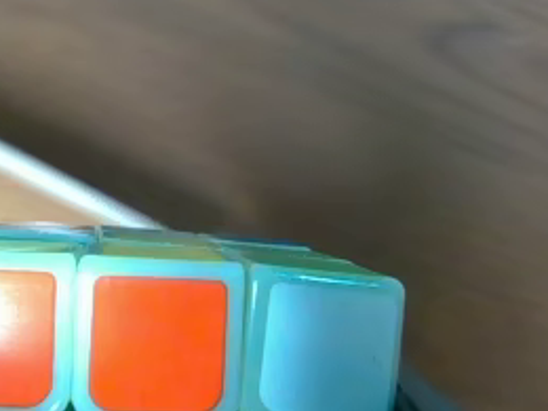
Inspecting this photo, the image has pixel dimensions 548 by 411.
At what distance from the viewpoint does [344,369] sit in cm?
8.0

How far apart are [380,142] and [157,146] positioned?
0.423 ft

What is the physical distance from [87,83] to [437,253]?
8.35 inches

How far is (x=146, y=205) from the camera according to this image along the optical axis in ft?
1.161

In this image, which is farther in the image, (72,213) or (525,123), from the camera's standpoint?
(525,123)

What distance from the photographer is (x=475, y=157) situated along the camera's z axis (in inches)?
16.54

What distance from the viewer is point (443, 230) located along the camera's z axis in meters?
0.398

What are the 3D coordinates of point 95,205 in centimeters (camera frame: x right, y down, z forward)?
(-6.6, 0.0, 24.8)

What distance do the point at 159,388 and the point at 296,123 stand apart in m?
0.328

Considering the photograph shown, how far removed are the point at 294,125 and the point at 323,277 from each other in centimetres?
31.9

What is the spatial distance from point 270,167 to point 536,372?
17.0cm

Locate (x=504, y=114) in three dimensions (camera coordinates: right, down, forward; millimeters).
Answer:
(135, -55, 437)

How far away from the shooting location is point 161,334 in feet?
0.245

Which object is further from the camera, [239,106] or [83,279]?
[239,106]

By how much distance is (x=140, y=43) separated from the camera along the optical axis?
38.3cm

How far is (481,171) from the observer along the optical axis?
41.8 centimetres

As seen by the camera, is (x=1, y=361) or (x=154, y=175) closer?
(x=1, y=361)

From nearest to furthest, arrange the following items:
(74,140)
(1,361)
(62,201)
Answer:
(1,361) < (62,201) < (74,140)

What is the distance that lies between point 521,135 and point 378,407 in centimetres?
38.2

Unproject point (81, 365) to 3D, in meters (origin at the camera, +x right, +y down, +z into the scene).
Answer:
(-0.021, 0.017, 0.073)

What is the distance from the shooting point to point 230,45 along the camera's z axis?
40.0 centimetres

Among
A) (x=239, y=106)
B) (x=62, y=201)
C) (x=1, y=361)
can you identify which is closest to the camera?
(x=1, y=361)

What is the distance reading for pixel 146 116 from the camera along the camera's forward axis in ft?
1.214
